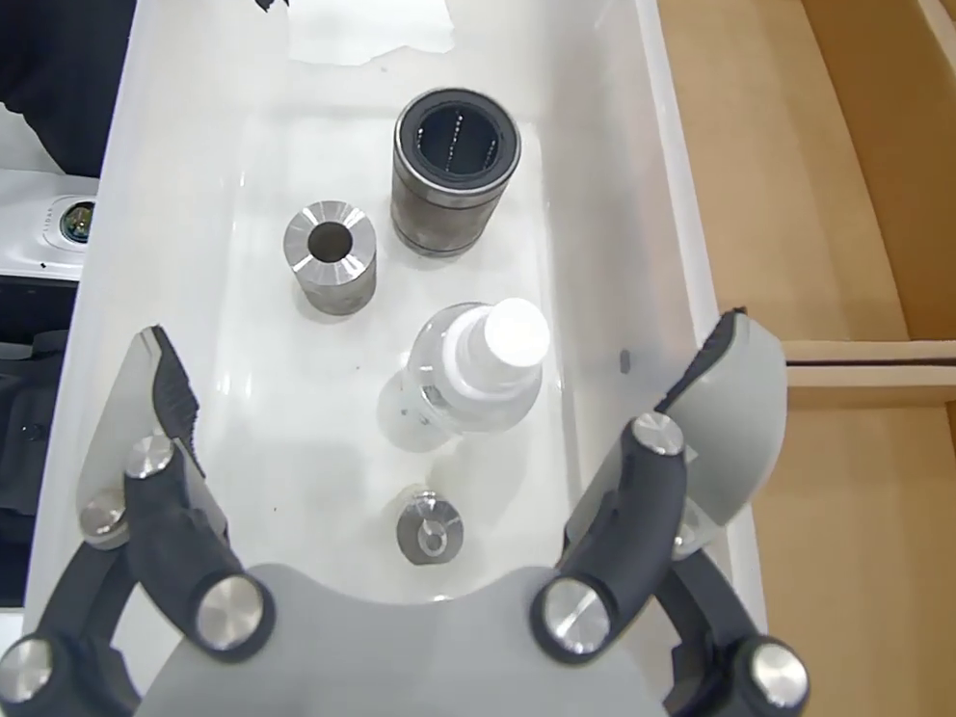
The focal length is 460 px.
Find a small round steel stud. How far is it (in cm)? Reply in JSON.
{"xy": [427, 528], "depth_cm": 16.0}
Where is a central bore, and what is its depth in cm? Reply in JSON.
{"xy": [331, 253], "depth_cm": 19.7}
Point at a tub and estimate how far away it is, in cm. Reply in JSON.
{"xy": [121, 192], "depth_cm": 14.8}
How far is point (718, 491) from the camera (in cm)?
8.3
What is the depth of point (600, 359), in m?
0.202
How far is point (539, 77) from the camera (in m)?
0.240
